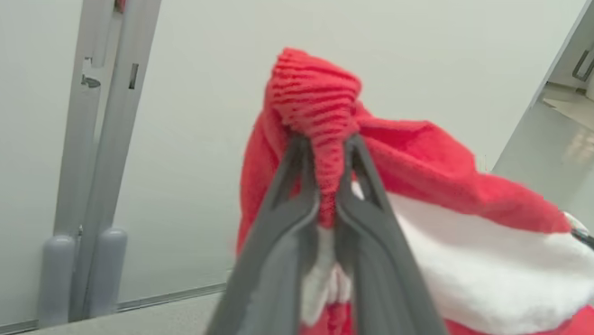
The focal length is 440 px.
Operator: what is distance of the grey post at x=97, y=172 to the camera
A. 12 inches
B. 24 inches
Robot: B
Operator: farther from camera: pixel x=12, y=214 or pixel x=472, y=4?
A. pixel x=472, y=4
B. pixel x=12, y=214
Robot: A
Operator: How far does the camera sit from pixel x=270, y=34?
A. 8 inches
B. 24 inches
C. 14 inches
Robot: B
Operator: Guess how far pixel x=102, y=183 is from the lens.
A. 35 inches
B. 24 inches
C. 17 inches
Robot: B
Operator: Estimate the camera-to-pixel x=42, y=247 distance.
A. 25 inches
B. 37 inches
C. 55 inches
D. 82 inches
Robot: A
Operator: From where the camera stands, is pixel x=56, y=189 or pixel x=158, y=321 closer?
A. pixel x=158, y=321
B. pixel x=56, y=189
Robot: A
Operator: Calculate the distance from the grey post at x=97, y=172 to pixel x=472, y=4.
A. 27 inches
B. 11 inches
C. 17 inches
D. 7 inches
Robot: A
